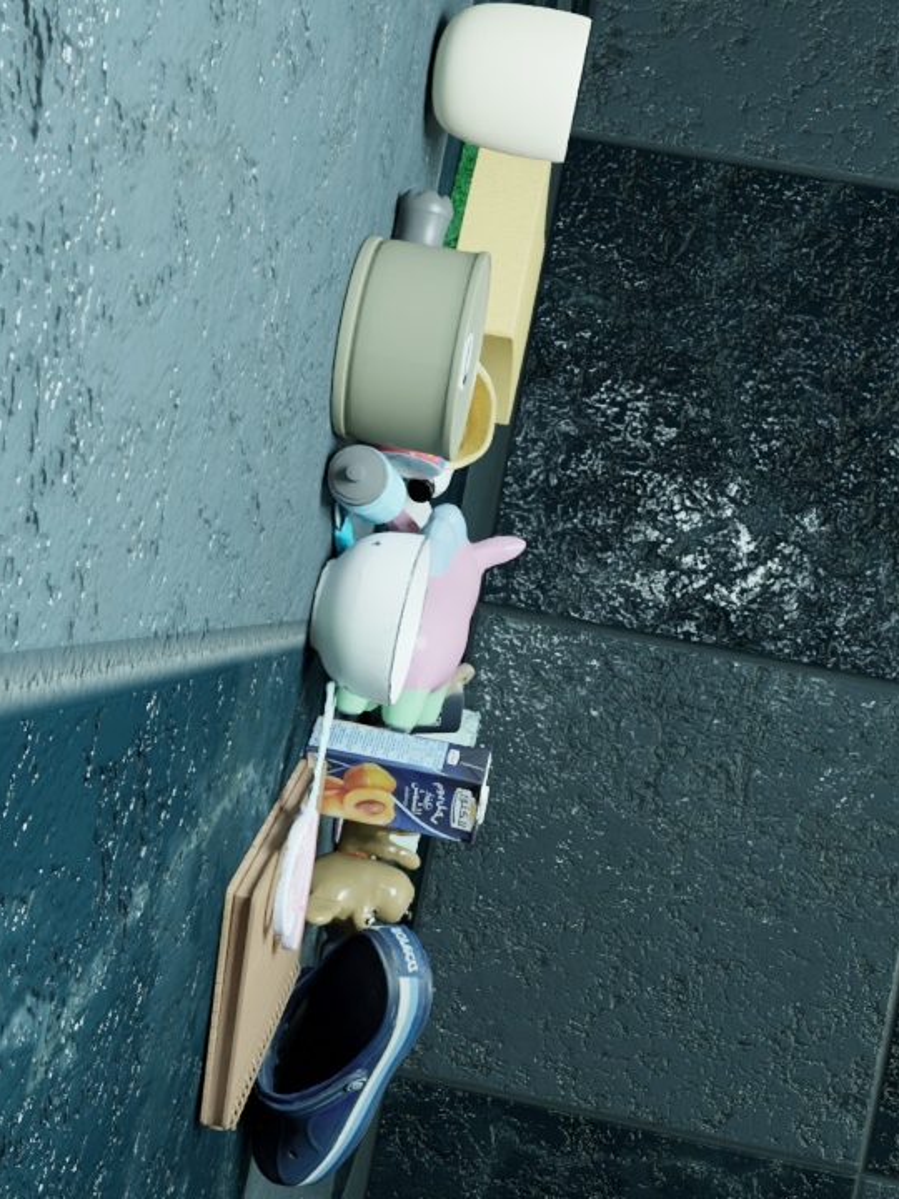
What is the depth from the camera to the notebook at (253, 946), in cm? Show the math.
Opposite edges: (279, 794), (237, 1123)
True size across the view ≈ 21.4 cm
Size in pixels = sqrt((279 - 237)^2 + (1123 - 794)^2) = 332 px
Focal length ≈ 1530 px
Depth = focal length * true size / size in pixels = 1530 * 21.4 / 332 = 98.6 cm
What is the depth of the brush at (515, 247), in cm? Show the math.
Opposite edges: (524, 158), (499, 424)
True size across the view ≈ 24.6 cm
Size in pixels = sqrt((524 - 499)^2 + (424 - 158)^2) = 267 px
Depth = focal length * true size / size in pixels = 1530 * 24.6 / 267 = 141.0 cm
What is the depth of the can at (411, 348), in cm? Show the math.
Opposite edges: (426, 244), (389, 446)
True size across the view ≈ 12.5 cm
Size in pixels = sqrt((426 - 389)^2 + (446 - 244)^2) = 205 px
Depth = focal length * true size / size in pixels = 1530 * 12.5 / 205 = 93.3 cm
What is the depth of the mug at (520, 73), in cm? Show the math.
Opposite edges: (521, 4), (492, 151)
True size across the view ≈ 10.3 cm
Size in pixels = sqrt((521 - 492)^2 + (151 - 4)^2) = 150 px
Depth = focal length * true size / size in pixels = 1530 * 10.3 / 150 = 105.1 cm
